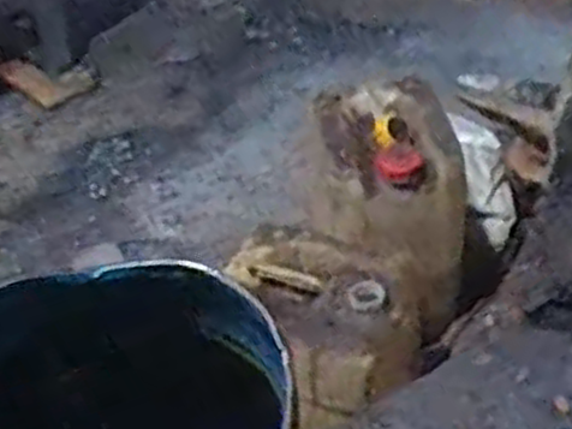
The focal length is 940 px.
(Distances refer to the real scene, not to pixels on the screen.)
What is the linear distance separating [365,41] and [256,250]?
1.09 metres

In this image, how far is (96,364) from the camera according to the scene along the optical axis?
1.05 m

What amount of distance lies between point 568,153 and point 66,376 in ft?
1.91

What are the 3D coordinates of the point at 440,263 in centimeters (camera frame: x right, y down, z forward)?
(23.1, 7.4, 142.8)

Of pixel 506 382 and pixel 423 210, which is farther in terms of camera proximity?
pixel 423 210

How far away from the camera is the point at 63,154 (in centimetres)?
201.3

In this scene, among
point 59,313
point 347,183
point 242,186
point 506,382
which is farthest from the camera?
point 242,186

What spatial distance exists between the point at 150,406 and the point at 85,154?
1.01 meters

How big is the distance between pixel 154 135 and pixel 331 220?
30.97 inches

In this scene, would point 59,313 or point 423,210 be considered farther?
point 423,210

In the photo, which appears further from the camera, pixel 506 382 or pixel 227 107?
pixel 227 107

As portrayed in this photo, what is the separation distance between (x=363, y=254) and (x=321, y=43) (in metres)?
1.05

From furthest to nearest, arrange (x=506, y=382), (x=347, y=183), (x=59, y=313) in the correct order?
(x=347, y=183), (x=59, y=313), (x=506, y=382)

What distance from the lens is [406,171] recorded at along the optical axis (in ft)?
4.51

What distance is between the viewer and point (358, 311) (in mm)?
1327

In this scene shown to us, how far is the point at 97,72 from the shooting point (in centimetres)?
203.3

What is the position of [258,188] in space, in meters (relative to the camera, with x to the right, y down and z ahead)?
(-0.057, -0.055, 1.968)

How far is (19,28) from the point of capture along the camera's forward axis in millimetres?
2374

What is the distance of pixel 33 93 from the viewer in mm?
2074

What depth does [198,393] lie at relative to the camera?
1080 mm

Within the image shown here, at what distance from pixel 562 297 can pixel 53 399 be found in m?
0.56

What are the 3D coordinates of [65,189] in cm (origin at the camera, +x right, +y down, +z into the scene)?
(-45.1, -5.1, 191.4)

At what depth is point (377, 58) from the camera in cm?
235.7
